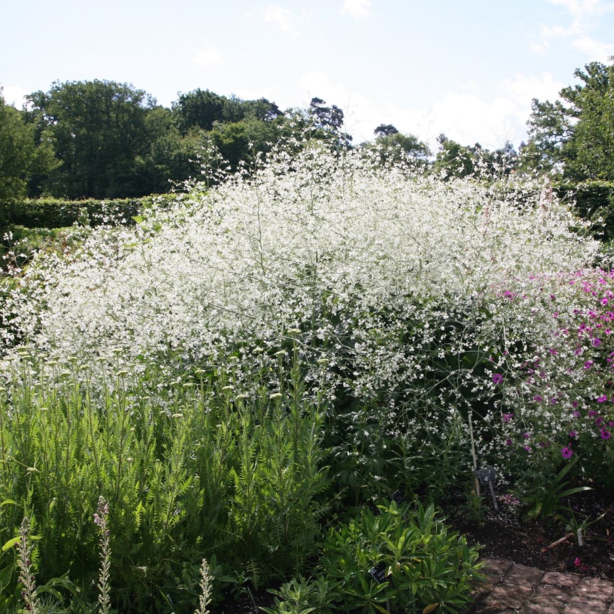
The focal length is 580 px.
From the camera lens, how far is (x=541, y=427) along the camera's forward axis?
3.63 meters

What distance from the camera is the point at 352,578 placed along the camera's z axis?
2.56 metres

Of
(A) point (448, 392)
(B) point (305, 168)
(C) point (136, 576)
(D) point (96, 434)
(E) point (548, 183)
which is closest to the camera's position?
(C) point (136, 576)

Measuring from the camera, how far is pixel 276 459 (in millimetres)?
2618

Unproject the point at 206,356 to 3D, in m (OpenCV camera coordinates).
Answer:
(-0.75, 0.37, 4.31)

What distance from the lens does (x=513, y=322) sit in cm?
393

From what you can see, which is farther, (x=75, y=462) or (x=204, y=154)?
(x=204, y=154)

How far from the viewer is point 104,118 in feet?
162

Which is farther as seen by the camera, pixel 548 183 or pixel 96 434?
pixel 548 183

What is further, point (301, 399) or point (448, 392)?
point (448, 392)

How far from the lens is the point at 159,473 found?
2536 millimetres

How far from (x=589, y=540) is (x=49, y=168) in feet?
89.7

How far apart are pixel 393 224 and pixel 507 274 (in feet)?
3.16

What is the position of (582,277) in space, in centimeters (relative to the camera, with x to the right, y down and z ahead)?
(226, -24, 470)

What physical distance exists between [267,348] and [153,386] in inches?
30.7

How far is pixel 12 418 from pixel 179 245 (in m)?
2.01

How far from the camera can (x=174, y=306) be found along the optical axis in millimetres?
4059

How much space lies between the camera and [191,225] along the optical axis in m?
5.09

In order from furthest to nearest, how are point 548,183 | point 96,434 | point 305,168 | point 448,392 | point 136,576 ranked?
point 548,183
point 305,168
point 448,392
point 96,434
point 136,576

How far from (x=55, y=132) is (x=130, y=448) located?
5203cm

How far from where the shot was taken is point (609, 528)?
3.50 metres

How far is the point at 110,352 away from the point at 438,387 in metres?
2.35

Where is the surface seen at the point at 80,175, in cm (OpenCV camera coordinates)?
(-1855, -1077, 4732)
